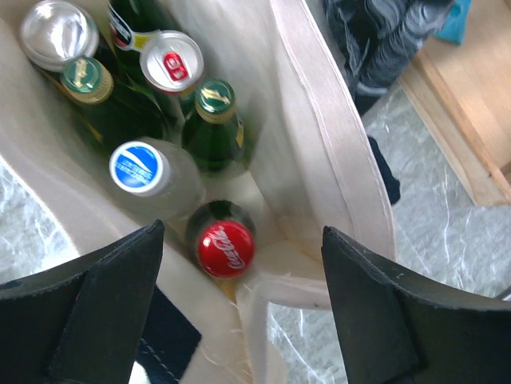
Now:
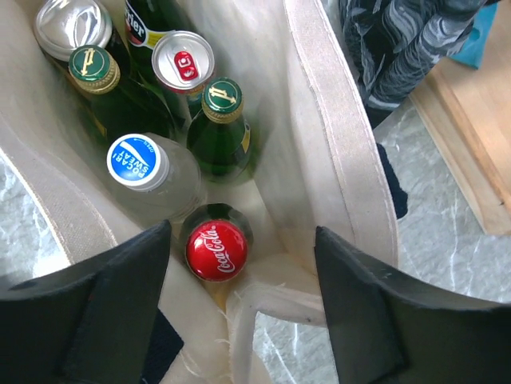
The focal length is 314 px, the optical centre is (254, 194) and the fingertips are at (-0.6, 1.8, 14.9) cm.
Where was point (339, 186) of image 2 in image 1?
[335, 177]
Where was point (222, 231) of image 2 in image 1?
[230, 231]
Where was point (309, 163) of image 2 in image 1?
[304, 157]
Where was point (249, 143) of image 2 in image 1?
[243, 138]
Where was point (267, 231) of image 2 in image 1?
[267, 220]
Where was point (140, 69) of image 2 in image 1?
[128, 70]
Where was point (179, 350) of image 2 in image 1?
[197, 342]
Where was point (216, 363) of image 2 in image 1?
[233, 351]
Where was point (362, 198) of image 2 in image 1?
[357, 188]
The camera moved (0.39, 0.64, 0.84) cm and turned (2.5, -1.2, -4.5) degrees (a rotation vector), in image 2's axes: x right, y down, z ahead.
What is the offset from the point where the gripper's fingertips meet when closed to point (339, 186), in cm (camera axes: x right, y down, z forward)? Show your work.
Same point in image 1: (335, 177)
Lens distortion: small, but the point shifts too little to triangulate reliably
Estimated depth ≈ 16.2 cm
Right of the camera = (x - centre x) × depth / focal length = (339 - 254) × 16.2 / 314 = 4.4 cm
Down from the camera = (y - centre y) × depth / focal length = (186 - 194) × 16.2 / 314 = -0.4 cm
From the fingertips = (right, down, depth) - fingertips = (4.4, -0.4, 16.2) - (-0.6, 1.8, 14.9) = (5.0, -2.2, 1.3) cm
Would the fingertips close on that exact spot? no
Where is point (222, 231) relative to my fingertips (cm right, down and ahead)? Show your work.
Same point in image 1: (230, 231)
Lens distortion: small
Corrected for the turn = (230, 231) rotated by (-2.5, 1.2, 4.5) degrees = (233, 243)
Shift in y = 243 - 231 = 12 px
Pixels from centre = 243 - 194 = 49 px
Depth = (focal length × move down - pixels from centre × move ahead) / shift = (314 × 0.64 - 49 × 0.84) / 12 = (200.96 - 41.16) / 12 = 159.8 / 12 = 13.3 cm
Right of the camera = (x - centre x) × depth / focal length = (222 - 254) × 13.3 / 314 = -1.4 cm
Down from the camera = (y - centre y) × depth / focal length = (231 - 194) × 13.3 / 314 = 1.6 cm
From the fingertips = (right, down, depth) - fingertips = (-1.4, 1.6, 13.3) - (-0.6, 1.8, 14.9) = (-0.8, -0.2, -1.6) cm
Would the fingertips close on that exact spot? maybe
